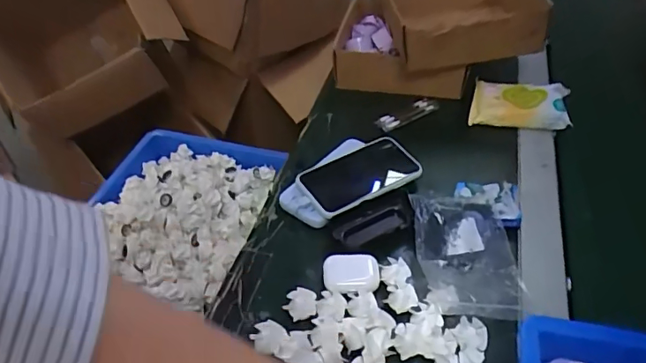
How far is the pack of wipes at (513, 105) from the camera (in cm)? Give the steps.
Opposite edges: (467, 117), (571, 122)
True size ≈ 15.4 cm
Size in pixels = sqrt((571 - 467)^2 + (122 - 117)^2) = 104 px
Focal length ≈ 500 px
Distance from the camera = focal length * true size / size in pixels = 500 * 15.4 / 104 = 74.0 cm
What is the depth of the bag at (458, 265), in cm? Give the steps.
Opposite edges: (463, 198), (463, 314)
True size ≈ 12.7 cm
Size in pixels = 314 - 198 = 116 px
Distance from the camera = focal length * true size / size in pixels = 500 * 12.7 / 116 = 54.7 cm
